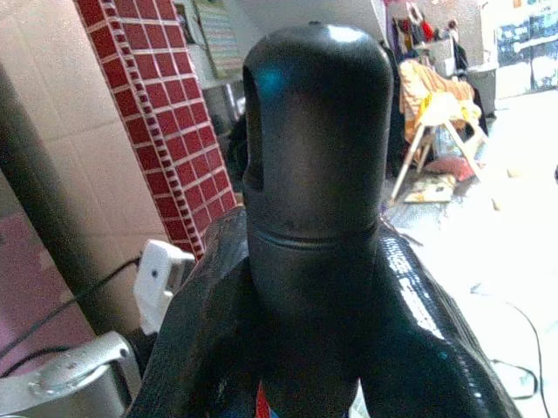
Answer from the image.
How far back from the lens is the surface at column 118, row 219? A rough figure will do. Reply in plain English.

Looks like 83 cm.

The surface at column 132, row 389 — depth? A rough figure will do. Reply in plain English.

It's roughly 27 cm from the lens.

How far away from the viewer does the surface at column 175, row 138 sit? A rough figure will do. Reply in plain English.

69 cm, roughly.

What distance is the surface at column 225, row 259 from the camera at? A rough figure will do. Reply in plain English.

It's roughly 7 cm from the lens.

